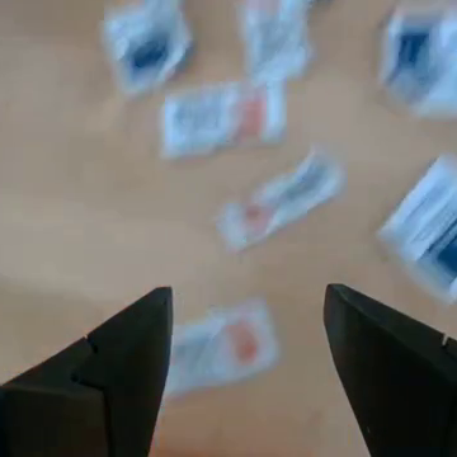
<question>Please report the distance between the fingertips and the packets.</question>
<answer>137 millimetres away.</answer>
